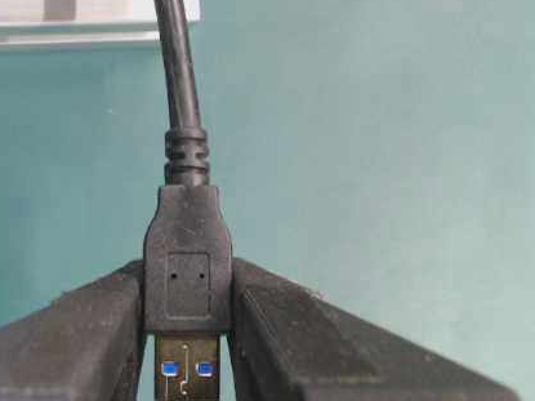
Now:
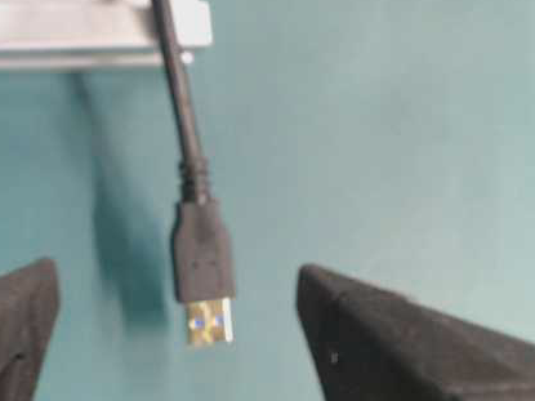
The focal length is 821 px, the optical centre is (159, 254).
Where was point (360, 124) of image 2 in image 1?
[378, 102]
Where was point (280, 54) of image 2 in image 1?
[287, 21]
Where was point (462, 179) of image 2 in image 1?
[493, 165]
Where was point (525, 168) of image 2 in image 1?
out of view
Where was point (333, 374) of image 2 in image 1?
on the gripper
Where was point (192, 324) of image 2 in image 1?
moved
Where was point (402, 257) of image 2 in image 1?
[424, 254]
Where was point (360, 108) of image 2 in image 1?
[379, 84]
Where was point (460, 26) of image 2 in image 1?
out of view
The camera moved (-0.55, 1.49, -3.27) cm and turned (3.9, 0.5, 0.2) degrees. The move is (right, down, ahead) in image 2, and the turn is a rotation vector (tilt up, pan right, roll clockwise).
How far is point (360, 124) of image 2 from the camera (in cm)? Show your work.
Match in image 1: (378, 102)
Lens distortion: small
Corrected for the turn = (378, 102) rotated by (-3.9, -0.5, -0.2) degrees = (368, 159)
Shift in y = 159 - 124 = 35 px
Pixels from centre = 159 - 254 = -95 px
Depth = (focal length * move down - pixels from centre * move ahead) / shift = (821 * 1.49 - (-95) * (-3.27)) / 35 = (1223.29 - 310.65) / 35 = 912.64 / 35 = 26.1 cm
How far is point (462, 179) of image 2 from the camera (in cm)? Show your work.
Match in image 1: (493, 165)
Lens distortion: small
Corrected for the turn = (493, 165) rotated by (-3.9, -0.5, -0.2) degrees = (483, 220)
Shift in y = 220 - 179 = 41 px
Pixels from centre = 220 - 254 = -34 px
Depth = (focal length * move down - pixels from centre * move ahead) / shift = (821 * 1.49 - (-34) * (-3.27)) / 41 = (1223.29 - 111.18) / 41 = 1112.11 / 41 = 27.1 cm
